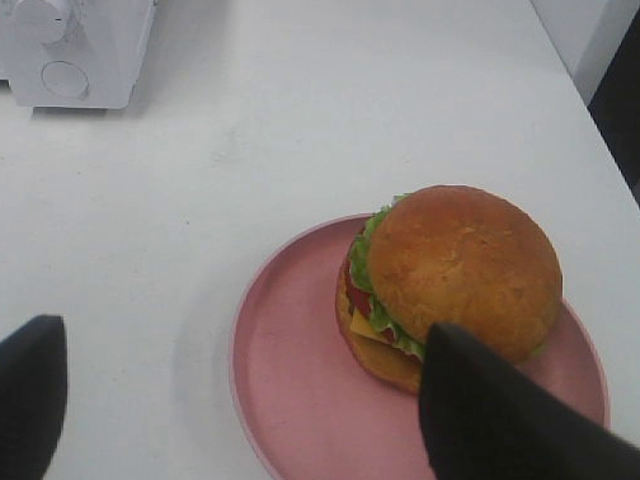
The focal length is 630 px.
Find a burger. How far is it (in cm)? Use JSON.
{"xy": [452, 287], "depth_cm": 31.0}
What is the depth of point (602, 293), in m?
0.422
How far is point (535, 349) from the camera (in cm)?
31.4
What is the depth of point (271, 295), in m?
0.404
